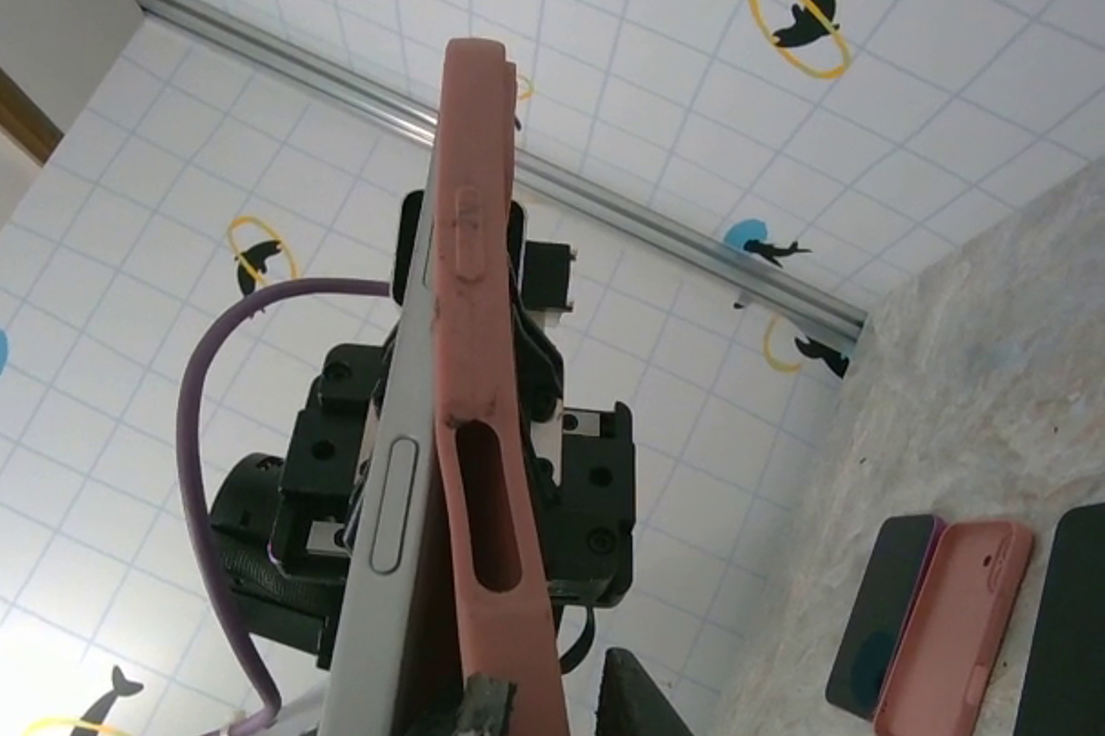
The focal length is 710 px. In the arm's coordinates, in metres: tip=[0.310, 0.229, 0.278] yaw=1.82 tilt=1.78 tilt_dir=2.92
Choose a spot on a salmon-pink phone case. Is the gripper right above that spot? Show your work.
Salmon-pink phone case: at (945, 658)
Where the gripper would land: (545, 688)
Gap right in the picture: about 0.028 m
Gap up in the picture: about 0.336 m
Picture right, in the arm's axes = (cos(yaw), sin(yaw)) = (cos(1.82), sin(1.82)) = (-0.247, 0.969)
Picture up, in the arm's axes = (-sin(yaw), cos(yaw)) = (-0.969, -0.247)
Move = gap right * picture right + gap up * picture up = 0.028 * (-0.247, 0.969) + 0.336 * (-0.969, -0.247) = (-0.332, -0.056) m
New position = tip + move = (0.310, 0.229) + (-0.332, -0.056) = (-0.022, 0.173) m
Distance to move = sqrt((-0.332)^2 + (-0.056)^2) = 0.337 m
Lined up (within 0.02 m)? 0.337 >= 0.02, so no
